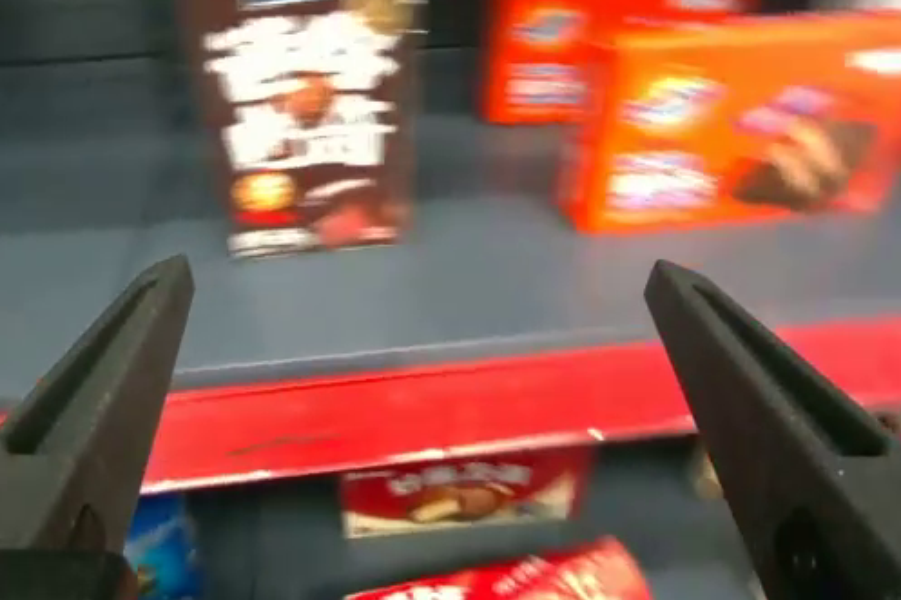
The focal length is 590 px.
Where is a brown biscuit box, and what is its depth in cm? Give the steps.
Pixel: (298, 116)
Edges: (207, 113), (410, 113)
Size in pixels = 410 - 207 = 203 px
True size ≈ 10.0 cm
Distance = focal length · true size / size in pixels = 590 · 10.0 / 203 = 29.1 cm
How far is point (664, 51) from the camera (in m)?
0.282
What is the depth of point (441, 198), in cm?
37.5
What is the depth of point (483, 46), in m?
0.492
